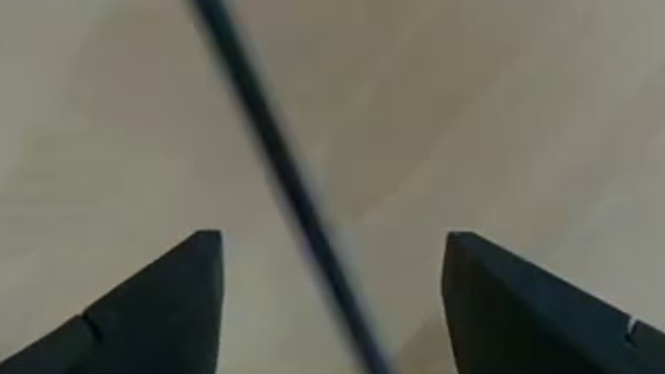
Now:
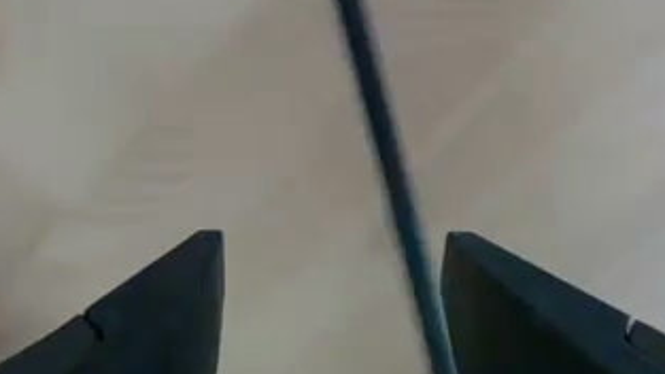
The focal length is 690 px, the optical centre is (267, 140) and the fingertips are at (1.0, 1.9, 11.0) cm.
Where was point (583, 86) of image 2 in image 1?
[505, 30]
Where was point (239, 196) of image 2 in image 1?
[140, 212]
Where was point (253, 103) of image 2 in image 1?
[134, 109]
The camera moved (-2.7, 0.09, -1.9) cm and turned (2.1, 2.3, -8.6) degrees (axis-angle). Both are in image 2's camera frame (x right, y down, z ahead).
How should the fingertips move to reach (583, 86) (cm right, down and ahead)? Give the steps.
Same point in image 1: (505, 30)
Lens distortion: small
Corrected for the turn = (505, 30) rotated by (-2.1, -2.3, 8.6) degrees = (485, 91)
Parallax in x = 485 - 583 = -98 px
Pixels from centre = 485 - 267 = 218 px
Depth = (focal length · move right - pixels from centre · move ahead) / parallax = (690 · (-2.7) - 218 · (-1.9)) / (-98) = (-1863 - (-414.2)) / (-98) = -1448.8 / (-98) = 14.8 cm
Right of the camera = (x - centre x) · depth / focal length = (583 - 267) · 14.8 / 690 = 6.8 cm
Down from the camera = (y - centre y) · depth / focal length = (86 - 140) · 14.8 / 690 = -1.2 cm
From the fingertips = (right, down, depth) - fingertips = (6.8, -1.2, 14.8) - (1.0, 1.9, 11.0) = (5.8, -3.1, 3.8) cm
Would closing now pinch that exact spot? no
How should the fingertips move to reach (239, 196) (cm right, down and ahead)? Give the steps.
Same point in image 1: (140, 212)
Lens distortion: small
Corrected for the turn = (140, 212) rotated by (-2.1, -2.3, 8.6) degrees = (99, 216)
Parallax in x = 99 - 239 = -140 px
Pixels from centre = 99 - 267 = -168 px
Depth = (focal length · move right - pixels from centre · move ahead) / parallax = (690 · (-2.7) - (-168) · (-1.9)) / (-140) = (-1863 - 319.2) / (-140) = -2182.2 / (-140) = 15.6 cm
Right of the camera = (x - centre x) · depth / focal length = (239 - 267) · 15.6 / 690 = -0.6 cm
Down from the camera = (y - centre y) · depth / focal length = (196 - 140) · 15.6 / 690 = 1.3 cm
From the fingertips = (right, down, depth) - fingertips = (-0.6, 1.3, 15.6) - (1.0, 1.9, 11.0) = (-1.6, -0.6, 4.6) cm
Would closing now pinch that exact spot? no
